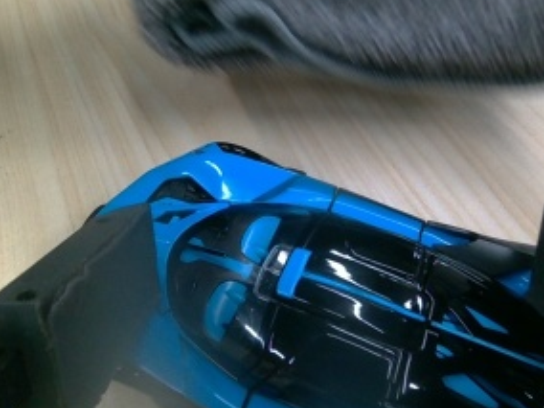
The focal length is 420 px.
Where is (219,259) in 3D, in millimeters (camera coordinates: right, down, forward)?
(-11, 11, 87)

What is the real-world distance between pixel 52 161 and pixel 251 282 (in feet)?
0.342

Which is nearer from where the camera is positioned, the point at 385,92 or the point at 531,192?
the point at 531,192

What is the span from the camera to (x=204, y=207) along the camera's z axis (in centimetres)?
9.5

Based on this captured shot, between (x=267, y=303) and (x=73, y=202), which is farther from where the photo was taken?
(x=73, y=202)

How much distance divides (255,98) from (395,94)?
0.178 ft

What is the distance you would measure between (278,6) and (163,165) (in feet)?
0.197

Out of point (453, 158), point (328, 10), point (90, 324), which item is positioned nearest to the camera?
point (90, 324)

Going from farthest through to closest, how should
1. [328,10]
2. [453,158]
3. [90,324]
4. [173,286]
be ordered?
[453,158] → [328,10] → [173,286] → [90,324]

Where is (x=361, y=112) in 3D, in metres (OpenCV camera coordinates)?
(0.034, -0.035, 0.155)

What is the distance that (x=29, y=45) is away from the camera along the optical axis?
0.186 metres

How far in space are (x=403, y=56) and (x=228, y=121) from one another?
0.219ft

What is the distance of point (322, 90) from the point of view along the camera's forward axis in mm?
161

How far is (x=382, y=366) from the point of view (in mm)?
73

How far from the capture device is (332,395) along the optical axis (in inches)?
2.87

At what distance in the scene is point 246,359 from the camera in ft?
0.253

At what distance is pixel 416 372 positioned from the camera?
0.072 metres

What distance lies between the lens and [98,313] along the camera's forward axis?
2.64 inches

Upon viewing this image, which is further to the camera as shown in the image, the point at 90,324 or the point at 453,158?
the point at 453,158

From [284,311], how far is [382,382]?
0.070 feet

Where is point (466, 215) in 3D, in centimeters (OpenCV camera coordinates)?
(6.3, 0.4, 12.9)

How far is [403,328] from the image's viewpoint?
0.247 ft

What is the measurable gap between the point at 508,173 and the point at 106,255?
0.128 m
